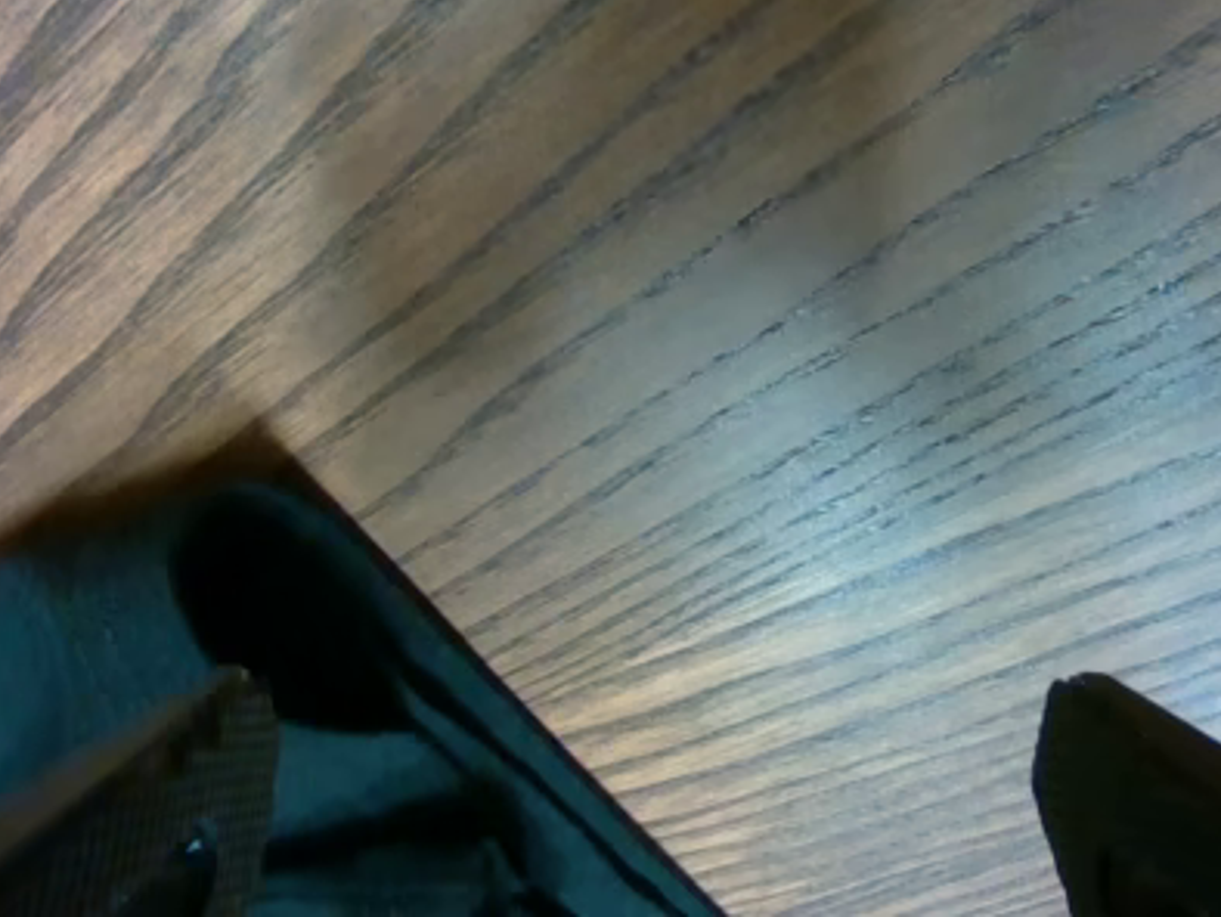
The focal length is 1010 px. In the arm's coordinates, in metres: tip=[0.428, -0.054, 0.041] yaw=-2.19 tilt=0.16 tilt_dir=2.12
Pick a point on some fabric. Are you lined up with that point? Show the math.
Fabric: pixel (447, 819)
Spot straight below the gripper: (677, 428)
Offset right in the image ≈ -0.038 m
Offset up in the image ≈ -0.078 m
Image right, in the arm's axes = (cos(yaw), sin(yaw)) = (cos(-2.19), sin(-2.19)) = (-0.580, -0.814)
Image up, in the arm's axes = (-sin(yaw), cos(yaw)) = (0.814, -0.580)
Move = offset right × image right + offset up × image up = -0.038 × (-0.580, -0.814) + (-0.078) × (0.814, -0.580) = (-0.041, 0.076) m
Goal = tip + move = (0.428, -0.054) + (-0.041, 0.076) = (0.387, 0.022) m
Distance to move = √((-0.041)² + 0.076²) = 0.086 m
Lined up (within 0.02 m)? 0.086 ≥ 0.02, so no
